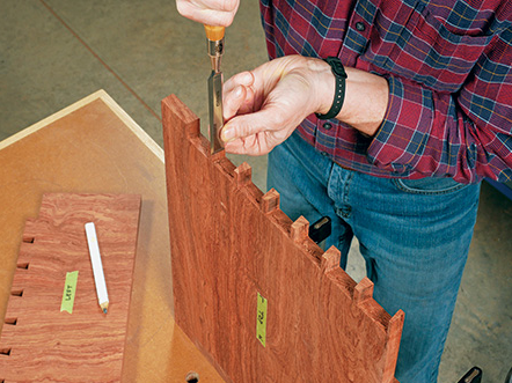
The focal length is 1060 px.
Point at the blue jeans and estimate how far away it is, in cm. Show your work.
Pixel: (390, 244)
Endpoints: (295, 133), (448, 328)
Apparent size = √((448 − 295)² + (328 − 133)²) = 248 px
Actual size ≈ 33.5 cm
Depth = focal length × actual size ÷ apparent size = 1060 × 33.5 ÷ 248 = 143.2 cm
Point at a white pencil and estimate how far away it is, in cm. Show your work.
Pixel: (97, 266)
Endpoints: (89, 222), (105, 312)
Apparent size = √((105 − 89)² + (312 − 222)²) = 91 px
Actual size ≈ 12.8 cm
Depth = focal length × actual size ÷ apparent size = 1060 × 12.8 ÷ 91 = 149.1 cm
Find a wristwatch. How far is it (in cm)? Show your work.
Pixel: (337, 88)
Endpoints: (331, 118), (338, 59)
Apparent size = √((338 − 331)² + (118 − 59)²) = 59 px
Actual size ≈ 7.1 cm
Depth = focal length × actual size ÷ apparent size = 1060 × 7.1 ÷ 59 = 127.6 cm
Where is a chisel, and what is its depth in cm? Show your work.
Pixel: (216, 83)
Endpoints: (214, 26), (214, 153)
Apparent size = 153 − 26 = 127 px
Actual size ≈ 13.9 cm
Depth = focal length × actual size ÷ apparent size = 1060 × 13.9 ÷ 127 = 116.0 cm
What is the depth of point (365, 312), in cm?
107.8
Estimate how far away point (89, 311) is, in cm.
145.5
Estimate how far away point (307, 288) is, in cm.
114.5
